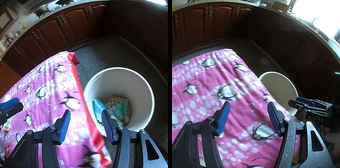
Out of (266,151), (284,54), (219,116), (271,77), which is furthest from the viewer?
(284,54)

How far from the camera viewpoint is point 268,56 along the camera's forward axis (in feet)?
4.147

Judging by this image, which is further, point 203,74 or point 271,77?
point 271,77

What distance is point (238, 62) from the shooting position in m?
0.284

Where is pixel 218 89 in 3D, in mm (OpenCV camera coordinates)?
(-106, 16, 207)

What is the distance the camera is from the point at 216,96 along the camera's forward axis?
7.69 inches

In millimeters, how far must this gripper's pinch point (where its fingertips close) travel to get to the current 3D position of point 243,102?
84

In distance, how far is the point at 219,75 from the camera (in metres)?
0.232

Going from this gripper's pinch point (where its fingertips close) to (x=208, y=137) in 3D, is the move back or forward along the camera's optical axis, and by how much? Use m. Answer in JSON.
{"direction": "back", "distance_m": 0.085}

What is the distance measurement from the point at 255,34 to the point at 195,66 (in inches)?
52.32

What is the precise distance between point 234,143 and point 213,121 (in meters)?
0.131

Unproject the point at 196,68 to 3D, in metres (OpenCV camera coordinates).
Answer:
(-0.204, -0.054, 0.215)

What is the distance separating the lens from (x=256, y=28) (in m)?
1.150

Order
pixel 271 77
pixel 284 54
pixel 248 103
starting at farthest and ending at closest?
1. pixel 284 54
2. pixel 271 77
3. pixel 248 103

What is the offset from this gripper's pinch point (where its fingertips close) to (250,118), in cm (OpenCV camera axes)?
(-0.1, 5.3, 6.2)

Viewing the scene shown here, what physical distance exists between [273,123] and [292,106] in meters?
0.116

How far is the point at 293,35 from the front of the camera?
0.784m

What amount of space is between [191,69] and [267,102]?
0.906 ft

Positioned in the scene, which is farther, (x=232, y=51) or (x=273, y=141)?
(x=232, y=51)

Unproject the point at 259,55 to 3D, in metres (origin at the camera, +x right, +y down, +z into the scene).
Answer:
(0.055, -0.461, 1.247)

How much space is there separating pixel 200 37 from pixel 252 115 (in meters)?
1.203

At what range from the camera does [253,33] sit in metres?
1.253

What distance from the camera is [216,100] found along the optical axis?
19.0 centimetres

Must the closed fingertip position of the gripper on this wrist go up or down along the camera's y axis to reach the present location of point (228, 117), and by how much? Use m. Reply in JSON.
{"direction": "down", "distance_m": 0.047}

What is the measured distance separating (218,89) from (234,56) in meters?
0.160

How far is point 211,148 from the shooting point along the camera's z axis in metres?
0.036

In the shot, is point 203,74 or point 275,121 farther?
point 203,74
